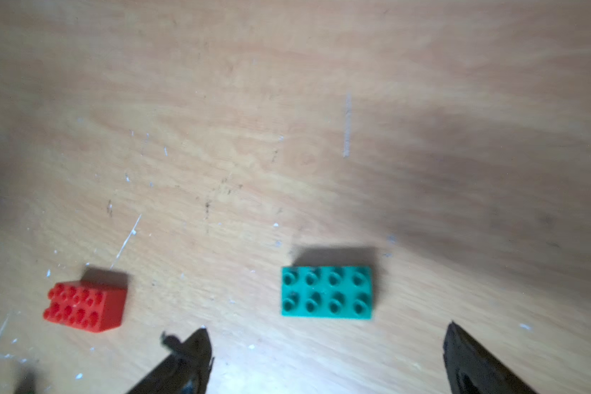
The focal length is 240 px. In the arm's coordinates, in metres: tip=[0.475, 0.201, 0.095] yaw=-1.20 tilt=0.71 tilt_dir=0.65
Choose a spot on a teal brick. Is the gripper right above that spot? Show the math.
Teal brick: pixel (326, 292)
Where the gripper would land: (345, 309)
Offset right in the image ≈ -0.012 m
Offset up in the image ≈ 0.010 m
Image right, in the arm's axes = (cos(yaw), sin(yaw)) = (cos(-1.20), sin(-1.20)) = (0.362, -0.932)
Image up, in the arm's axes = (-sin(yaw), cos(yaw)) = (0.932, 0.362)
Move = offset right * image right + offset up * image up = -0.012 * (0.362, -0.932) + 0.010 * (0.932, 0.362) = (0.005, 0.015) m
New position = tip + move = (0.475, 0.201) + (0.005, 0.015) = (0.480, 0.216) m
Distance to move = sqrt(0.005^2 + 0.015^2) = 0.016 m
Lined up (within 0.02 m)? 0.016 < 0.02, so yes
